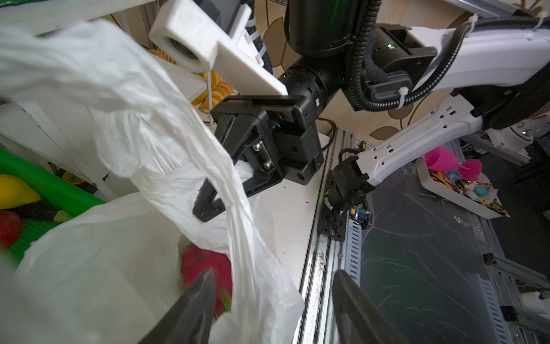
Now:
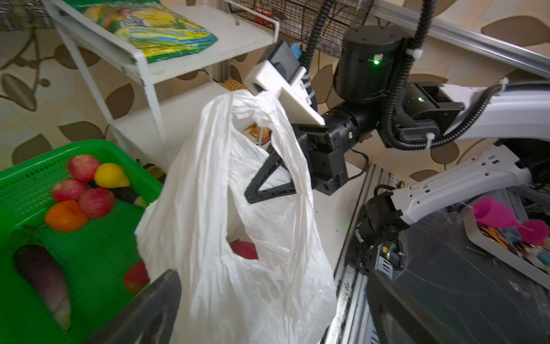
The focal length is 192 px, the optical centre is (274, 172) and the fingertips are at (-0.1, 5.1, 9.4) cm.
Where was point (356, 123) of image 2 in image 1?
[321, 85]
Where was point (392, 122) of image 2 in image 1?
[361, 78]
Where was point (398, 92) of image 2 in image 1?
[368, 36]
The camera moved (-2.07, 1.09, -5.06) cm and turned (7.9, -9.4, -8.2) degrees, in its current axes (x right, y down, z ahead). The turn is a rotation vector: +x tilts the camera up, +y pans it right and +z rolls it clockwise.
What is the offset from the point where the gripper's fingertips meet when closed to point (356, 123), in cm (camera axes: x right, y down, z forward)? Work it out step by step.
In image 1: (321, 85)
Lens distortion: small
Without the rotation = (321, 85) rotated by (-7.9, 9.4, 8.2) degrees = (363, 121)
Parallax in x = 363 - 356 = 7 px, too small to triangulate
Estimated depth ≈ 23.8 cm
Right of the camera ≈ 10.1 cm
Down from the camera ≈ -5.7 cm
From the fingertips = (right, down, depth) - fingertips = (10.1, -5.7, 23.8) - (-0.1, 5.1, 9.4) = (10.2, -10.8, 14.4) cm
If I closed now, would that point be between the fingertips? no
